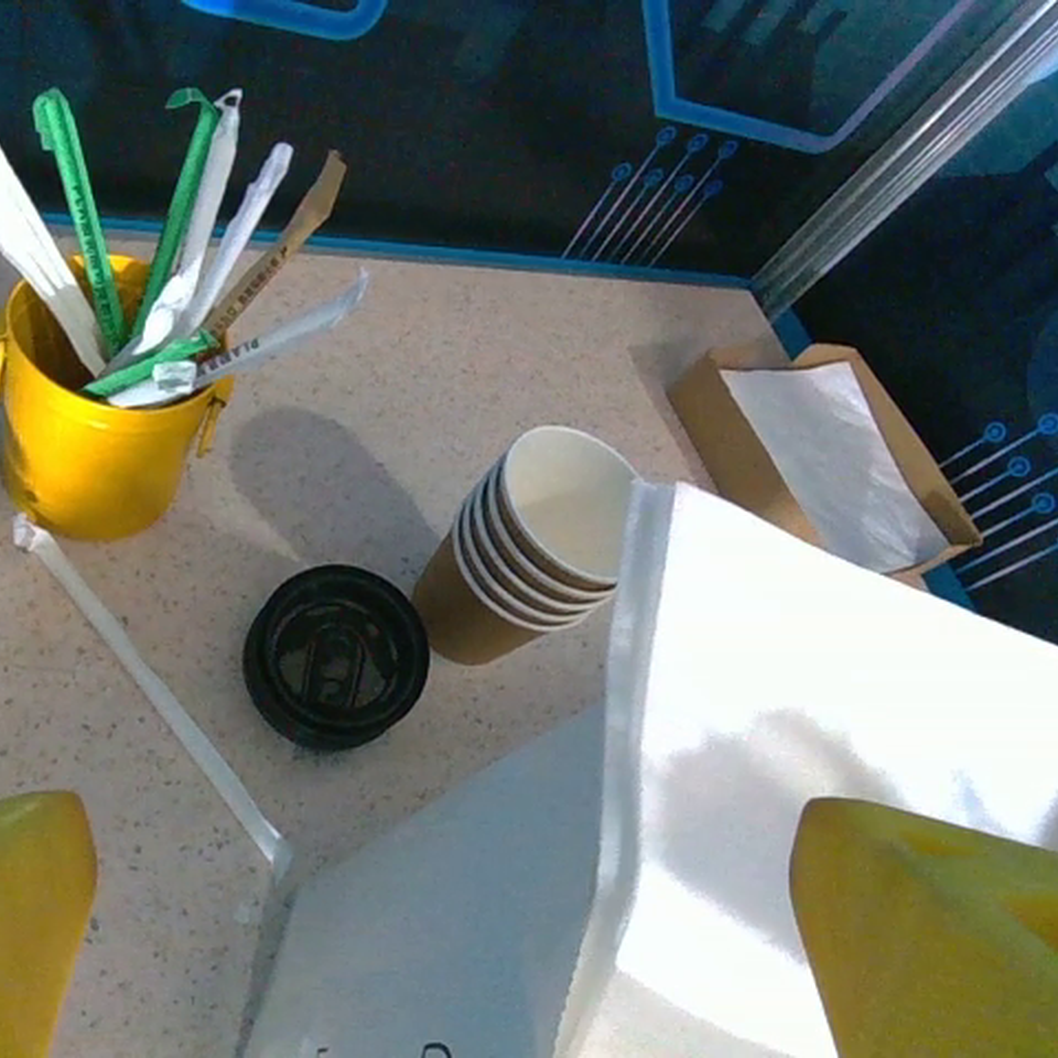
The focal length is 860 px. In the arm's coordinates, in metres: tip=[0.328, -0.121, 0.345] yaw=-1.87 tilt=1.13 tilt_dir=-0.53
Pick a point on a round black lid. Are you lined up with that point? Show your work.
Round black lid: pixel (336, 655)
Spot straight below the gripper: (80, 1038)
Error right in the picture ~ 0.084 m
Error up in the picture ~ 0.175 m
Picture right, in the arm's axes = (cos(yaw), sin(yaw)) = (cos(-1.87), sin(-1.87)) = (-0.295, -0.956)
Picture up, in the arm's axes = (-sin(yaw), cos(yaw)) = (0.956, -0.295)
Move = error right * picture right + error up * picture up = 0.084 * (-0.295, -0.956) + 0.175 * (0.956, -0.295) = (0.143, -0.132) m
Goal = tip + move = (0.328, -0.121) + (0.143, -0.132) = (0.471, -0.253) m
Distance to move = sqrt(0.143**2 + (-0.132)**2) = 0.195 m
Lined up (within 0.02 m)? 0.195 >= 0.02, so no
